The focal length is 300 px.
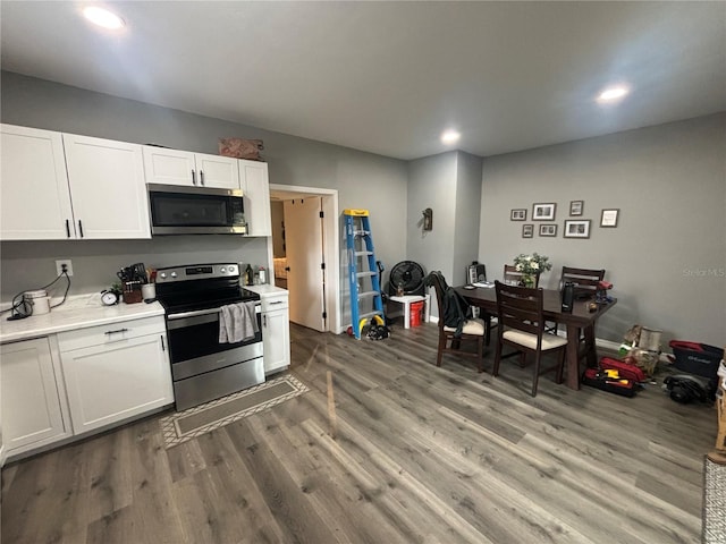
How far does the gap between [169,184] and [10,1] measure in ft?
4.02

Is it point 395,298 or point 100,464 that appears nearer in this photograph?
point 100,464

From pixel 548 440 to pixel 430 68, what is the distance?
2834 millimetres

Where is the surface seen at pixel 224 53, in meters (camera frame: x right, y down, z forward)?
(-0.90, -1.42, 1.92)

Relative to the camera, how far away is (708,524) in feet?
5.06

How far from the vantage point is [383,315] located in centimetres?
450

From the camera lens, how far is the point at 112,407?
7.26 feet

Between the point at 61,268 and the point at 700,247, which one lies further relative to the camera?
the point at 700,247

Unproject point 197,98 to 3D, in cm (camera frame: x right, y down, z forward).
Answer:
(-143, -150, 255)

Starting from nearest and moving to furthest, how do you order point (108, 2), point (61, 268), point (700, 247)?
point (108, 2)
point (61, 268)
point (700, 247)

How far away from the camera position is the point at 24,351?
1.87 metres

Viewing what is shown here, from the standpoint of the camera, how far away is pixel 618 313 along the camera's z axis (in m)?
3.73

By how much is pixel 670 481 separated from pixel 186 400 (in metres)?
3.48

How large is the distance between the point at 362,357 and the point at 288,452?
5.27 ft

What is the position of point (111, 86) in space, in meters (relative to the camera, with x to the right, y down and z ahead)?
(-1.99, -1.47, 2.35)

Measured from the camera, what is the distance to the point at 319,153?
3.87 meters

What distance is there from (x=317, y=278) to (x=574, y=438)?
3350 millimetres

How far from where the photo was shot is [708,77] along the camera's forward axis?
2.24 m

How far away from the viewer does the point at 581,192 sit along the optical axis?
3.90m

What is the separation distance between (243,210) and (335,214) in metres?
1.43

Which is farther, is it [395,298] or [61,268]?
[395,298]

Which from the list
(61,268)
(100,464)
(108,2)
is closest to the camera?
(108,2)

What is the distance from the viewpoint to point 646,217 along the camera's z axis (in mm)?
3463
